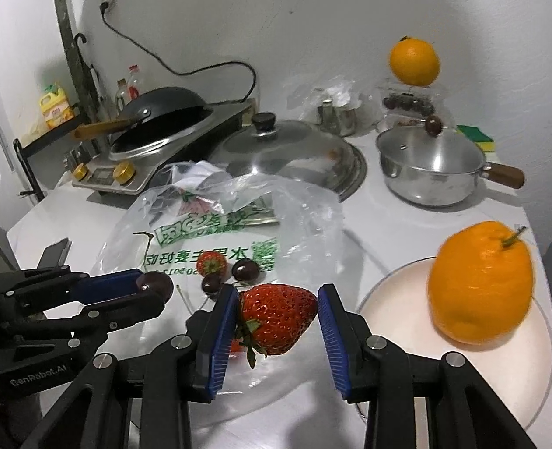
Estimate the camera's range to the small metal pot @ [430, 173].
Measured from the camera, the small metal pot @ [430, 173] is 28.4 cm away.
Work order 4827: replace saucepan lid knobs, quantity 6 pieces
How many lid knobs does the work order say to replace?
The work order calls for 6 pieces.
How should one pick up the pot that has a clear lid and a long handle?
By its handle, keeping it level
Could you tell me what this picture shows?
A black robotic gripper holds a red strawberry over a plastic bag on a white kitchen counter, with cookware and a plate of orange fruit nearby.
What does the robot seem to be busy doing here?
Moving fruit with a gripper
Find the distance between the wooden handle @ [504, 175] and the camera.
From the viewpoint of this photo, the wooden handle @ [504, 175] is 26.5 cm away.
